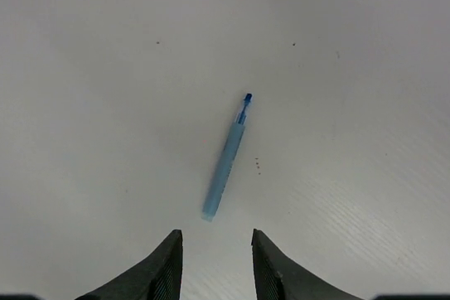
Q1. In 3D, how far are the fingertips from the thin blue pen? Give it in cm.
A1. Around 12.2 cm

